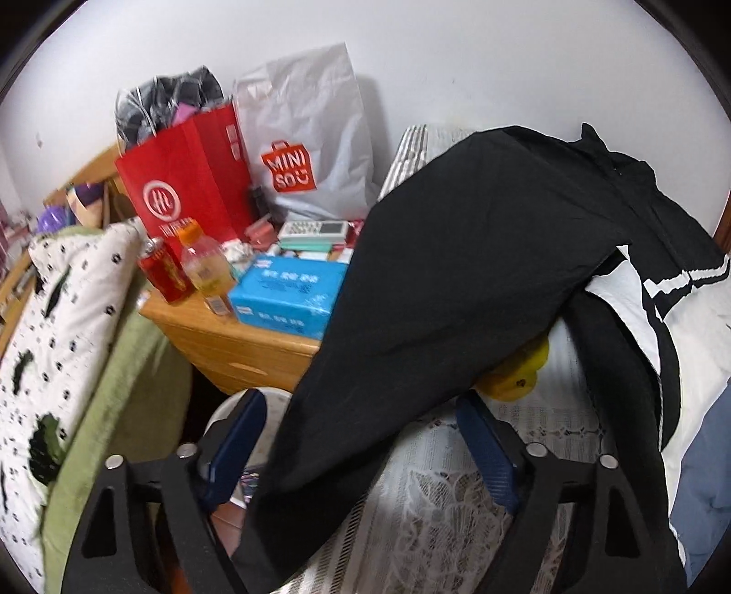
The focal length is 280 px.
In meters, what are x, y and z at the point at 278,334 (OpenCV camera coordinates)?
(-0.108, 0.021, 0.360)

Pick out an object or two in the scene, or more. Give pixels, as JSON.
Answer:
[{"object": "white lace bedcover", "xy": [457, 503]}]

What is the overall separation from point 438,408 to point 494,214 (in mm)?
145

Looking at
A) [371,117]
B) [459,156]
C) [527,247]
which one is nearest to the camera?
[527,247]

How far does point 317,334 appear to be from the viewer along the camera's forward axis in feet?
1.118

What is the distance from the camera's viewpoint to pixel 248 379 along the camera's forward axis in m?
0.519

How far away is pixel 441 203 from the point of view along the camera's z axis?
0.201 meters

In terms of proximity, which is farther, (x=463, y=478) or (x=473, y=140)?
(x=473, y=140)

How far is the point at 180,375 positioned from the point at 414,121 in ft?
2.439

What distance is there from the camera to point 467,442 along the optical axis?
96 millimetres

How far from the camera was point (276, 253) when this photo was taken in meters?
0.452

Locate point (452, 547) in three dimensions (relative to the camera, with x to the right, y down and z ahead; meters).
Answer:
(0.036, 0.089, 0.079)

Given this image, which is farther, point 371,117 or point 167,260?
point 371,117

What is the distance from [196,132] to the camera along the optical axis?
0.300 m

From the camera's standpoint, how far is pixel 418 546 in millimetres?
81

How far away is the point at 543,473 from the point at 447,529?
51mm

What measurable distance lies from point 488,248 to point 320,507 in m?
0.164

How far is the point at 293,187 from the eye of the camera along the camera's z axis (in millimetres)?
439
